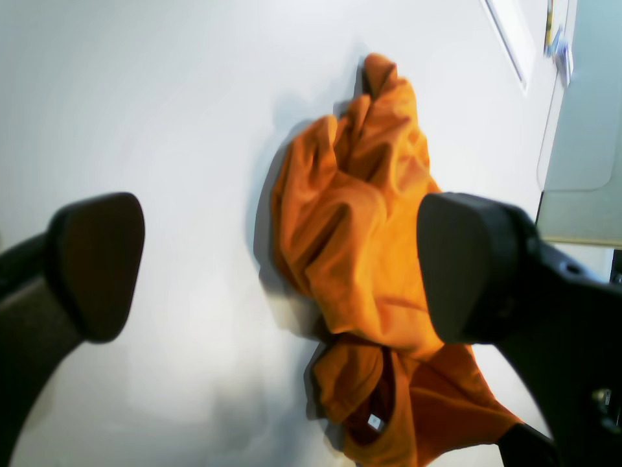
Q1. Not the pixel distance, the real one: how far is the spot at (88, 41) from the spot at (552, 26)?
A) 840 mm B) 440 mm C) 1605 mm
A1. A

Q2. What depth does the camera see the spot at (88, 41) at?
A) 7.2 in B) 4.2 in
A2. A

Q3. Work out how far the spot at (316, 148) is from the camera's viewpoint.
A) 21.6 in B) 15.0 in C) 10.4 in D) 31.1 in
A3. C

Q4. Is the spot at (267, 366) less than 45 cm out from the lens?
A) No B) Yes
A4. B

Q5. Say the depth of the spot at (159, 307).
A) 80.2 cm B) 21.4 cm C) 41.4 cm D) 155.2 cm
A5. B

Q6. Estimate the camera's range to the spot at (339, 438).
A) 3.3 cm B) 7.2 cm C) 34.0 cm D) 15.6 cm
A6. C

